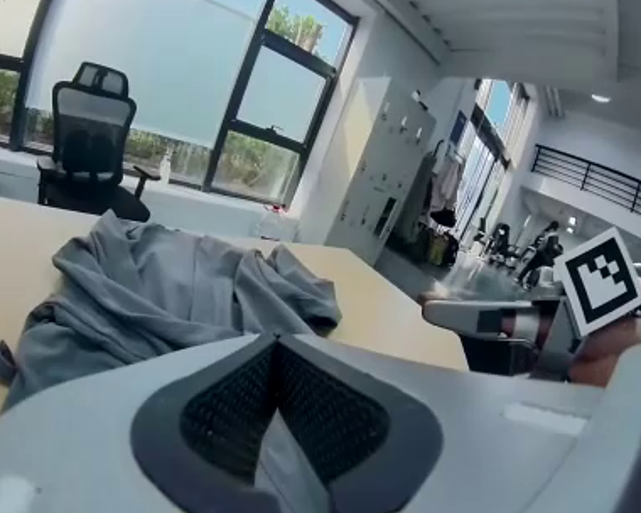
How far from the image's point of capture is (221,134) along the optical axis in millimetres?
1870

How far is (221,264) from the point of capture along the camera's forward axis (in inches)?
17.21

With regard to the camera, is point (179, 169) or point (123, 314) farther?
point (179, 169)

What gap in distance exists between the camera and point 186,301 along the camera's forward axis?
0.31 m

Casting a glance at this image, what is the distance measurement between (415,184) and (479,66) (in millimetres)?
1540

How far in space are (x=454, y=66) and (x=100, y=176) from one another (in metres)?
3.65

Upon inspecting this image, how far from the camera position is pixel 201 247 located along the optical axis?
0.46 meters

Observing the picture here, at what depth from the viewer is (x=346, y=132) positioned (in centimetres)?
204.2

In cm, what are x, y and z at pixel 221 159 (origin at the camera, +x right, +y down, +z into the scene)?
(-86.4, -85.5, 201.8)

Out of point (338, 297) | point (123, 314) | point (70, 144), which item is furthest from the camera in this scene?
point (70, 144)

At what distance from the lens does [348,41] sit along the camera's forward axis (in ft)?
6.56

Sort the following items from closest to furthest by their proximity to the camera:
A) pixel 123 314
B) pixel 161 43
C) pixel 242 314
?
pixel 123 314 < pixel 242 314 < pixel 161 43

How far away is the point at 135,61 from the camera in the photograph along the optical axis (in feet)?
4.00

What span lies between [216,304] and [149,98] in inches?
79.87

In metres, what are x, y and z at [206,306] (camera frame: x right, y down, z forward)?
(-0.155, 0.073, 0.331)

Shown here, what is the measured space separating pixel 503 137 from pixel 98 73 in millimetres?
6953

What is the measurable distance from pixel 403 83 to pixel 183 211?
101.31 inches

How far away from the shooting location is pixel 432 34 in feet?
6.88

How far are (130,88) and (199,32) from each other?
2.346 feet

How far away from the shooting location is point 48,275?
23.1 centimetres

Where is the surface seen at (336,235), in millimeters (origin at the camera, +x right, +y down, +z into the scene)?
(142, -182, 2231)

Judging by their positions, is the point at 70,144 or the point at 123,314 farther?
the point at 70,144

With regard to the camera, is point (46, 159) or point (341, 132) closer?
point (46, 159)
